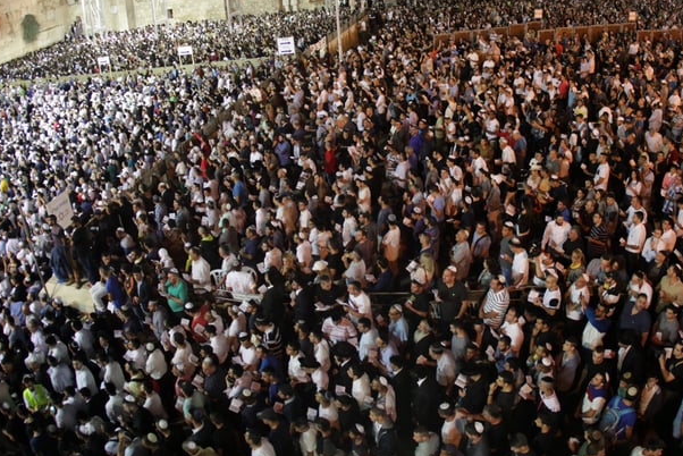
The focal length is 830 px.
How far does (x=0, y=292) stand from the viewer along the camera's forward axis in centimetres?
1063

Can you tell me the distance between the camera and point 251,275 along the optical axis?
8509 millimetres

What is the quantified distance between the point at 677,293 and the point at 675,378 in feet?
3.50

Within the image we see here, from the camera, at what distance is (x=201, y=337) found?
7.98 m

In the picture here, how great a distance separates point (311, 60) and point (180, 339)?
35.3 feet

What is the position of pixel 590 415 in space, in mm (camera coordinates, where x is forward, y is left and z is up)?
(5865, -1784, -1345)

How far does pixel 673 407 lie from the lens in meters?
6.05

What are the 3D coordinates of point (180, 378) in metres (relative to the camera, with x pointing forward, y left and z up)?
(7.34, 1.35, -1.27)

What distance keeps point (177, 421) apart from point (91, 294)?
377cm

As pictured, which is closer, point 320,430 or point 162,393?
point 320,430

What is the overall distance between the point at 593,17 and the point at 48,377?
55.1 feet

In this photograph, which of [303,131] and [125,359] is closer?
[125,359]

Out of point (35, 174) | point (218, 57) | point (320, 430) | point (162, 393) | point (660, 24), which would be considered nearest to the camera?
point (320, 430)

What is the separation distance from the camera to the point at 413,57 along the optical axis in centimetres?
1594

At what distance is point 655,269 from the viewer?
24.2 feet

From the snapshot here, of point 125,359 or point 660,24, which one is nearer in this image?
point 125,359

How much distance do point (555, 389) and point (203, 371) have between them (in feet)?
9.44

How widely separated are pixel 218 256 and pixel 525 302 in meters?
3.57

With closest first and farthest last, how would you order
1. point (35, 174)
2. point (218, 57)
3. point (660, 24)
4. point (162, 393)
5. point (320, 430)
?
point (320, 430)
point (162, 393)
point (35, 174)
point (660, 24)
point (218, 57)

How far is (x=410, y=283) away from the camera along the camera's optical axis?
839 cm

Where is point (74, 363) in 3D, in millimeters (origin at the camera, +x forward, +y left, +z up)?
(7809, 2372, -1205)

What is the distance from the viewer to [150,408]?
6.94 m

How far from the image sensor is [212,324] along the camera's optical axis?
25.1ft
